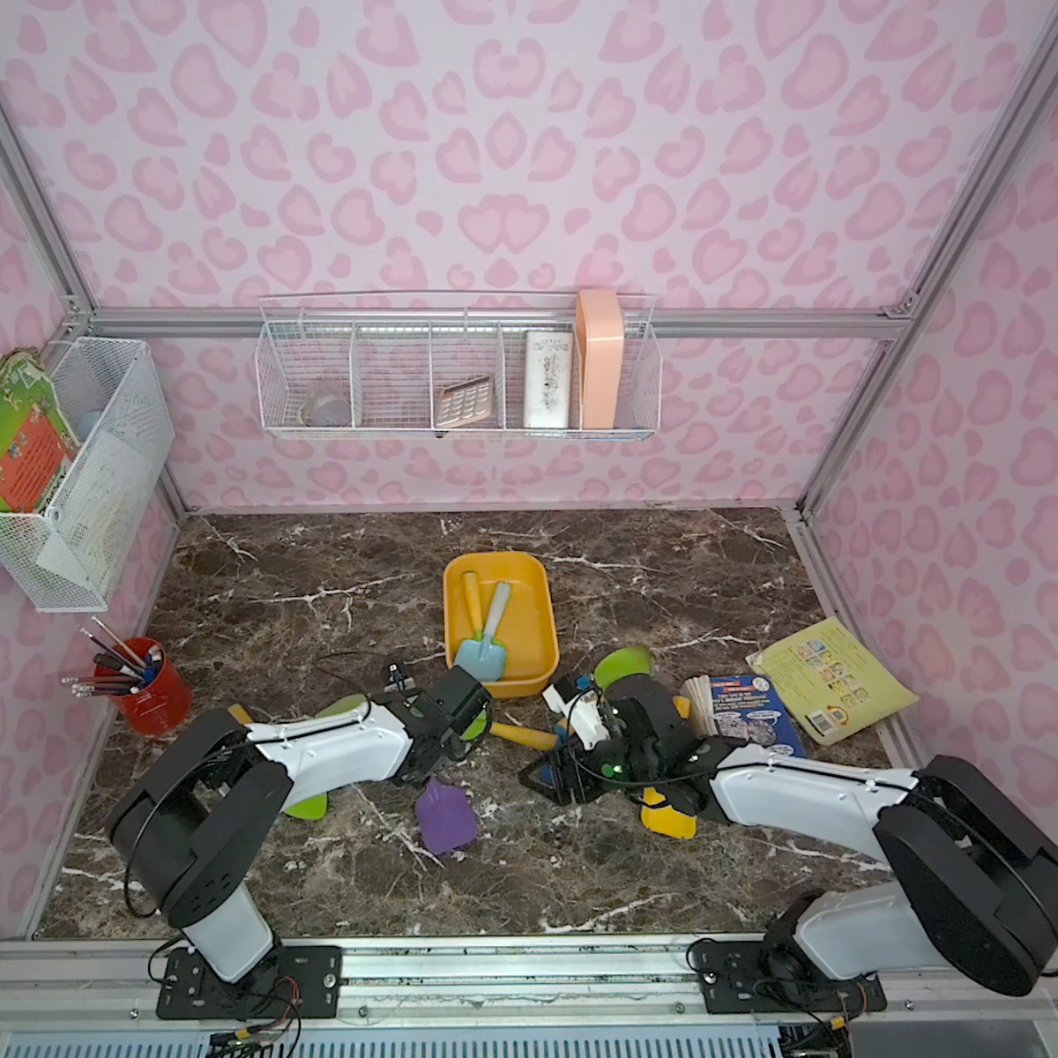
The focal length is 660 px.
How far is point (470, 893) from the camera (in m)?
0.81
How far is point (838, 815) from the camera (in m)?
0.51
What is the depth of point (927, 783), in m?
0.49
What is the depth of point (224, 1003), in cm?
68.5
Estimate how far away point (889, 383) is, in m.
1.03
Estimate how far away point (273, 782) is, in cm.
46.7
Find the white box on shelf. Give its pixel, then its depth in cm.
(548, 353), 93.6 cm
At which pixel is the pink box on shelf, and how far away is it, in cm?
(600, 332), 82.7 cm
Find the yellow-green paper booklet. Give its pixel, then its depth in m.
(820, 673), 1.005 m
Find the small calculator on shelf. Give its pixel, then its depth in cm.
(466, 403), 96.0 cm
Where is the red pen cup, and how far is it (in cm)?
(153, 695), 88.3 cm
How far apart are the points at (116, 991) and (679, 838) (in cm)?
69.7
